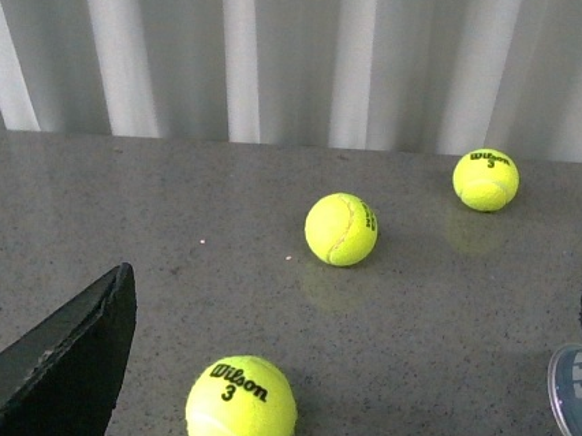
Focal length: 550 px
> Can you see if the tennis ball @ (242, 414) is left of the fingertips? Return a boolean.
True
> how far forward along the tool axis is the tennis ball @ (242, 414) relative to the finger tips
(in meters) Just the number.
0.125
